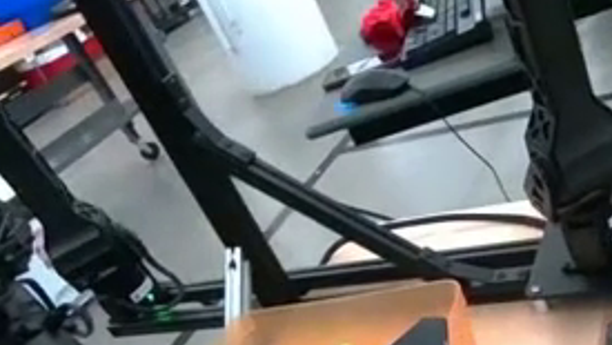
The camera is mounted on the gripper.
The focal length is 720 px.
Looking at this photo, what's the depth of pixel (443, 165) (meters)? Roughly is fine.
2.9 meters

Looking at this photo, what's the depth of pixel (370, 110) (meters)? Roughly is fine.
1.1 meters

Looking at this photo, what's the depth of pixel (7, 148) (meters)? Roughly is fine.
0.8 meters

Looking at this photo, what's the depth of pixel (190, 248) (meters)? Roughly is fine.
2.9 meters

